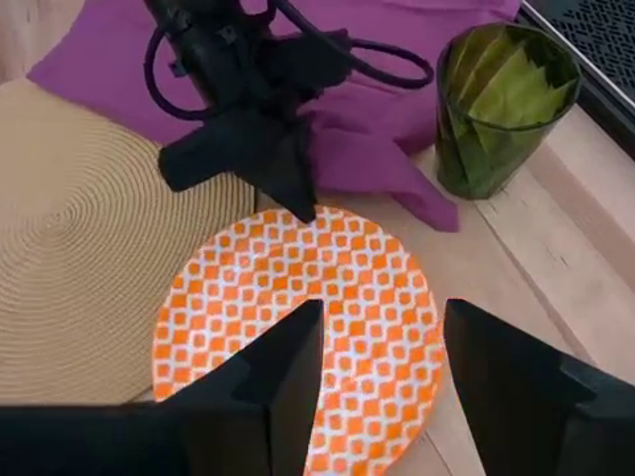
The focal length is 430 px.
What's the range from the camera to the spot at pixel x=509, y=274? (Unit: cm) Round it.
33 centimeters
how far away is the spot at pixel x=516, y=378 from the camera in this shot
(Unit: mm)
68 millimeters
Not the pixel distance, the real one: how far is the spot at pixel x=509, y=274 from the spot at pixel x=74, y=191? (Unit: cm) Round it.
39 centimeters
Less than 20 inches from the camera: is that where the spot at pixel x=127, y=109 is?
yes
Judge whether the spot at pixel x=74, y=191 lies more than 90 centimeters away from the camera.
no
